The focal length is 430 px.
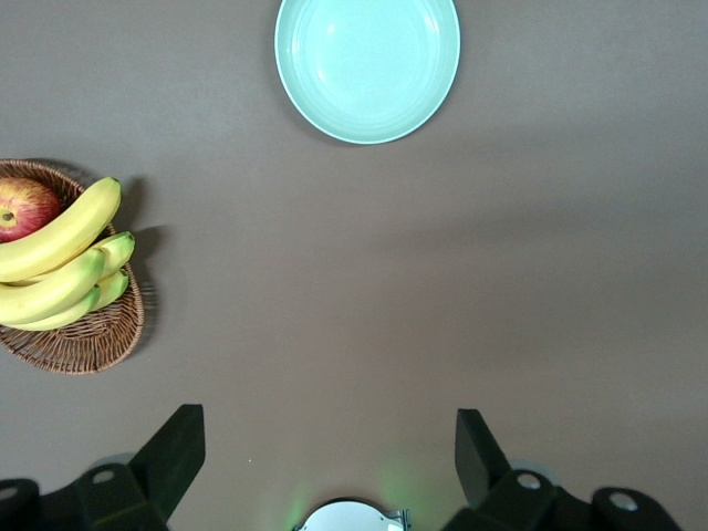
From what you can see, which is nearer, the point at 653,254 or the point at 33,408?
the point at 653,254

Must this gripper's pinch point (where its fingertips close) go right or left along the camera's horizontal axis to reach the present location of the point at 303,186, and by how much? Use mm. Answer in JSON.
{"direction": "left", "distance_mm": 56}

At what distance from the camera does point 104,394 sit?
2.017ft

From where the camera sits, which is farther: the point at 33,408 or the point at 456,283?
the point at 33,408

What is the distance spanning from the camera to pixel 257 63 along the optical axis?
482 mm

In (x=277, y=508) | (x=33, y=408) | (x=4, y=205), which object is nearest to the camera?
(x=4, y=205)

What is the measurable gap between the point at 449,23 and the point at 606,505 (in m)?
0.483

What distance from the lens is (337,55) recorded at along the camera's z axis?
0.478 m

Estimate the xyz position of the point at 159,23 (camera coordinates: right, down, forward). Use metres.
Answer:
(-0.217, -0.270, 0.466)

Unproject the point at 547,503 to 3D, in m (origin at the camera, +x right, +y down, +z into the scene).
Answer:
(0.043, 0.053, 0.097)

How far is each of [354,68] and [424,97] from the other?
0.086 meters

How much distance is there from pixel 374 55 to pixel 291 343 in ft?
1.244

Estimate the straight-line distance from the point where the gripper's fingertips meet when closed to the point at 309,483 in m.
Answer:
0.590

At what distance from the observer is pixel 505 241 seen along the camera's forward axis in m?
0.560

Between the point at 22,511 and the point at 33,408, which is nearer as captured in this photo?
the point at 22,511

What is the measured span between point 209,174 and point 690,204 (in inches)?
24.24

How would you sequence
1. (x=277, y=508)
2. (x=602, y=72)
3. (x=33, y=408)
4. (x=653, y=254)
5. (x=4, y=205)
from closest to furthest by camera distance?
(x=4, y=205), (x=602, y=72), (x=653, y=254), (x=33, y=408), (x=277, y=508)

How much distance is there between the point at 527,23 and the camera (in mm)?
478

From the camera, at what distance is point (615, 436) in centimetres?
67.0

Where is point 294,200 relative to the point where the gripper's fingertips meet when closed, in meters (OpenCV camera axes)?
(-0.068, -0.149, 0.369)

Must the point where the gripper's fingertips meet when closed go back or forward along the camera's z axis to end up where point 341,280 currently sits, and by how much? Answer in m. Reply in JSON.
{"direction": "forward", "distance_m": 0.405}

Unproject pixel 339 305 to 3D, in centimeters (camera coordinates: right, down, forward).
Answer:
(-2.5, 4.8, 58.1)

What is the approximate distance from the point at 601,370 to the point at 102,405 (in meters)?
0.735

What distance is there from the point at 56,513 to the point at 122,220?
0.505 metres

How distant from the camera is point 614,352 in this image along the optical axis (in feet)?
2.037

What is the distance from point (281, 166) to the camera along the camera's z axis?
520 millimetres

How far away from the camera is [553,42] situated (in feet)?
1.593
